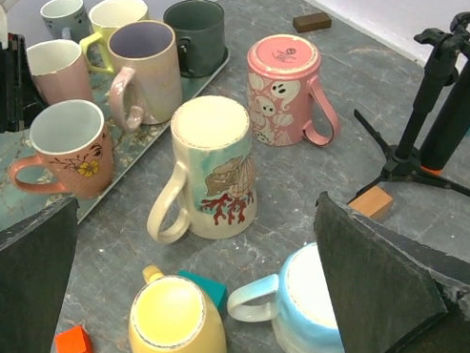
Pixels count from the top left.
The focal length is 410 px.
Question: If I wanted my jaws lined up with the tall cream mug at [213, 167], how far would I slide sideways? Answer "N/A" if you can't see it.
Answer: right 0.5 inches

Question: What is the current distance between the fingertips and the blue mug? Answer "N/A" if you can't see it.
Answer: 8.2 inches

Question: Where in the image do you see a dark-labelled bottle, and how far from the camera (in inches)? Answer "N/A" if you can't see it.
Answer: N/A

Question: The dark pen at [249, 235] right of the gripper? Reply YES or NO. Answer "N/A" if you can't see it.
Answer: N/A

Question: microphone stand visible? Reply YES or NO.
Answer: YES

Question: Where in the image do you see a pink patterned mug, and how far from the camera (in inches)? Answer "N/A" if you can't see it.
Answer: [284, 76], 18.1 inches

